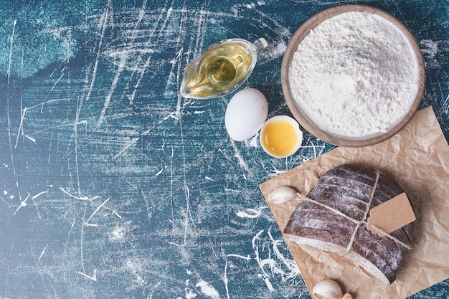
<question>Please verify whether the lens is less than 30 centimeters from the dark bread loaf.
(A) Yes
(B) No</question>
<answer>(B) No</answer>
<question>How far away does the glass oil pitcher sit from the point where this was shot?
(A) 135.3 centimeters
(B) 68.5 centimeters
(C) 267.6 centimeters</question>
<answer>(B) 68.5 centimeters</answer>
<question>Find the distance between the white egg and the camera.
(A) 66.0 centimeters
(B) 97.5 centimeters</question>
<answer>(A) 66.0 centimeters</answer>
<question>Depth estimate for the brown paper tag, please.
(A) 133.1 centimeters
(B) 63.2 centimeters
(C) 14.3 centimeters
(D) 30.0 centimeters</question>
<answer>(B) 63.2 centimeters</answer>
